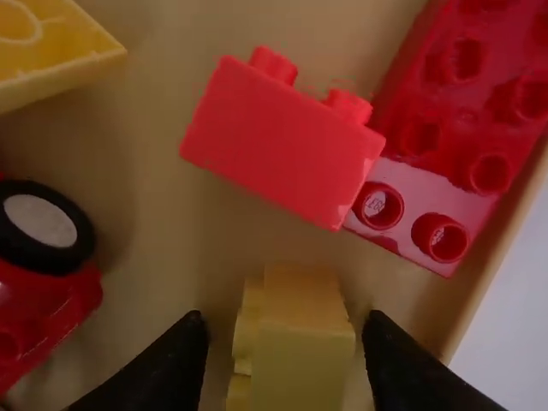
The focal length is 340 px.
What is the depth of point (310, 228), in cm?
9.2
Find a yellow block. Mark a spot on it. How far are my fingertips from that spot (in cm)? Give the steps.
Where the fingertips would meet: at (283, 330), depth ≈ 9.5 cm
Yellow block: at (294, 346), depth ≈ 6.5 cm
Ahead = object depth − fingertip depth = 6.5 − 9.5 = -3.0 cm
Right of the fingertips ≈ 0.2 cm
Down from the fingertips ≈ -0.8 cm
Total distance = √(ahead² + right² + down²) = √((-3.0)² + 0.2² + (-0.8)²) = 3.1 cm
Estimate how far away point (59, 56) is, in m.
0.068
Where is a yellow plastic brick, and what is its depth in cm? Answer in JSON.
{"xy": [54, 47], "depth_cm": 6.7}
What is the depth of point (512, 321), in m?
0.098
